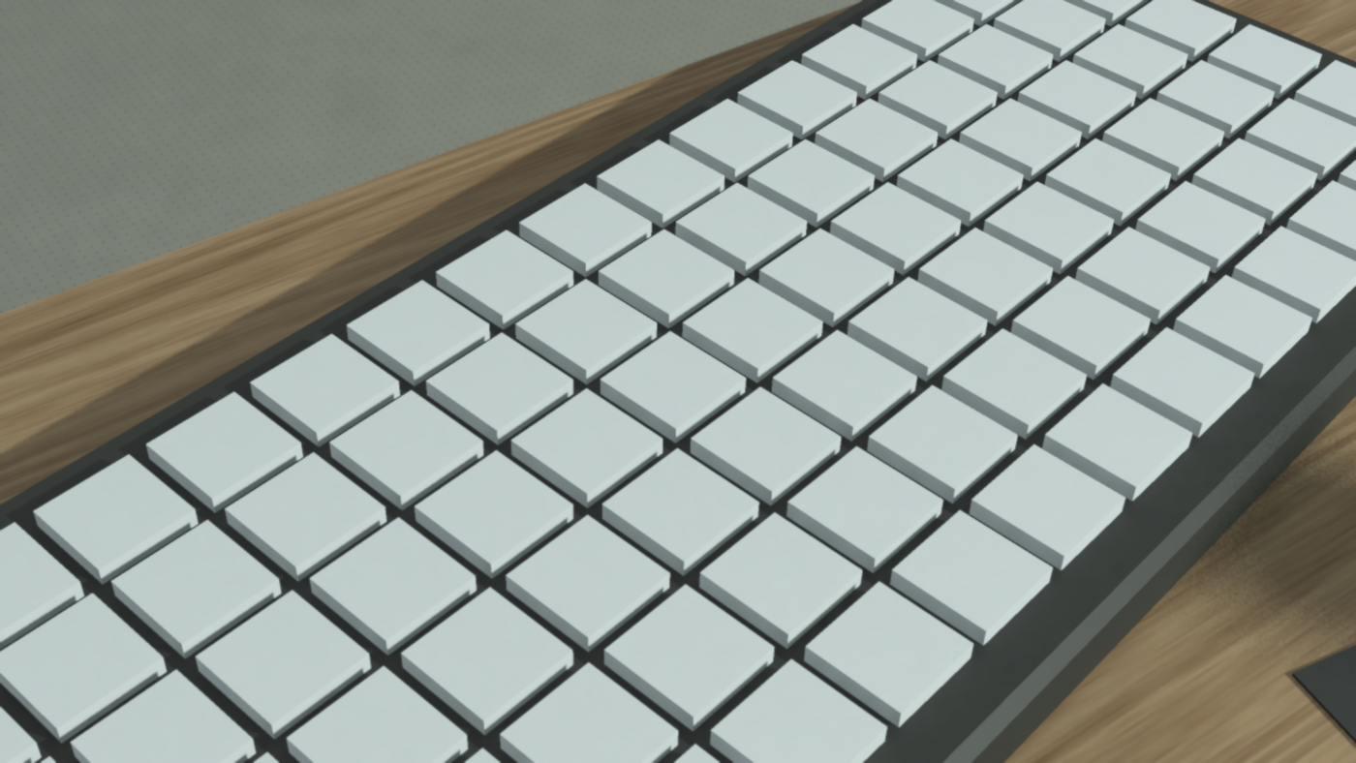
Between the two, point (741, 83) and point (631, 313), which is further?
point (741, 83)

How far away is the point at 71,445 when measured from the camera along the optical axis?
0.29 meters

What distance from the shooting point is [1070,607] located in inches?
9.86

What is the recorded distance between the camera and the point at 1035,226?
311 mm

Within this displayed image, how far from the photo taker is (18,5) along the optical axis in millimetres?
1722

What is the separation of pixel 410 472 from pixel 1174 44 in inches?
7.35

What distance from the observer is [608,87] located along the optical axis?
1642 mm

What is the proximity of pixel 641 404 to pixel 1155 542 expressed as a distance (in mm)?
79

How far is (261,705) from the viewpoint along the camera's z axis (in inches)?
9.08

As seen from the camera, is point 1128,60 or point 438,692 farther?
point 1128,60

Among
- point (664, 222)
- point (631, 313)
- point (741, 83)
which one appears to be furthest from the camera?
point (741, 83)

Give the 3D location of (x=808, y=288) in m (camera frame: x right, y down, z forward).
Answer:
(0.022, -0.015, 0.297)

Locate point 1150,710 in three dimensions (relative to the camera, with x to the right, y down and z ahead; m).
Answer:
(0.067, 0.047, 0.255)

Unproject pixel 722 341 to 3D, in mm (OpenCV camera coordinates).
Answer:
(7, -6, 286)

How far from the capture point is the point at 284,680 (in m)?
0.23

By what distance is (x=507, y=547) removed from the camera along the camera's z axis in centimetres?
25.2

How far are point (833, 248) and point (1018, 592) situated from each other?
3.12 inches

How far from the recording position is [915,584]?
24.9 cm

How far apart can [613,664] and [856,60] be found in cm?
15.5

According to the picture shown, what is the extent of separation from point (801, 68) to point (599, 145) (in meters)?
0.04

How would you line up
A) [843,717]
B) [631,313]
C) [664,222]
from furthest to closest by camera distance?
[664,222], [631,313], [843,717]

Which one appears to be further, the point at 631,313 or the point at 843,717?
the point at 631,313

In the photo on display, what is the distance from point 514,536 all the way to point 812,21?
0.588ft
